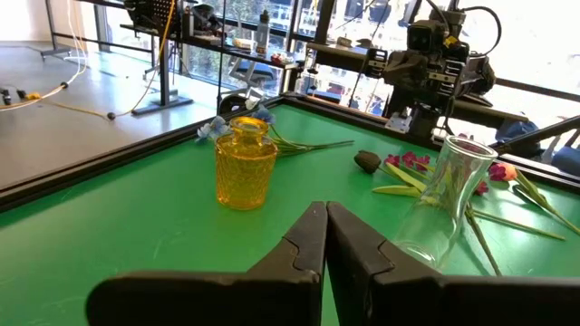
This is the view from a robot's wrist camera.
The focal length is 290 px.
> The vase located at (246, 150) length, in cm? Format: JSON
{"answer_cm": 11.1}
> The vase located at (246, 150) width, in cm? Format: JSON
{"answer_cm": 6.8}
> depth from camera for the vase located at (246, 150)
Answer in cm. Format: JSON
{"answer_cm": 33.3}
